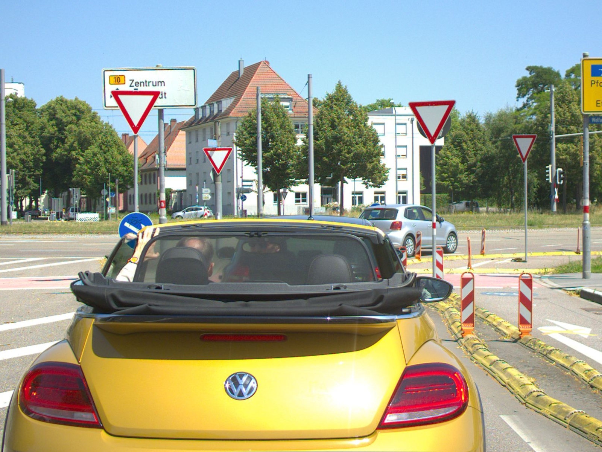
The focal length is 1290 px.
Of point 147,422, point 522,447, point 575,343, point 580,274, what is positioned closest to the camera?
point 147,422

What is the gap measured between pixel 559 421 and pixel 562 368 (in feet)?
10.8

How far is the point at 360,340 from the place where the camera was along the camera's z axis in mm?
4495

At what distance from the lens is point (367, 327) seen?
4.76m

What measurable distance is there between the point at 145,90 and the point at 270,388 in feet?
56.7

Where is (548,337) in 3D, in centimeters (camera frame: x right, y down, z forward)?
(291, 130, 1511)

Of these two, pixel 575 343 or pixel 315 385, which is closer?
pixel 315 385

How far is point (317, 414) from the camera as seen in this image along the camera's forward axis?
433cm

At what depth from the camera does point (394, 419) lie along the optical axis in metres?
4.38

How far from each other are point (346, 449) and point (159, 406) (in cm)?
65

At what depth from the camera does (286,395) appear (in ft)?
14.5

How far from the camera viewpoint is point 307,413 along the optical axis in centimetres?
432

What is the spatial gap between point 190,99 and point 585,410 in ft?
55.3

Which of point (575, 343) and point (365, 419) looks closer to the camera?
point (365, 419)

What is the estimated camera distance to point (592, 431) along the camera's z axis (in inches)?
336

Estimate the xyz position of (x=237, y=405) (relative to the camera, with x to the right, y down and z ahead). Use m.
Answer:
(-0.22, 0.61, 4.38)

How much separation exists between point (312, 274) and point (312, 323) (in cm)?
103

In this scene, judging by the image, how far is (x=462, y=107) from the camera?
21.3 m

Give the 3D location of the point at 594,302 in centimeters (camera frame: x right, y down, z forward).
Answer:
(470, 121, 2063)

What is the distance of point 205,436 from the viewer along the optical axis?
431 centimetres

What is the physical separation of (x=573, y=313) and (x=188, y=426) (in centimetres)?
1474

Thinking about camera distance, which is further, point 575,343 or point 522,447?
point 575,343

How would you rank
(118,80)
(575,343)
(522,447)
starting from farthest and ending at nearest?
(118,80) > (575,343) > (522,447)
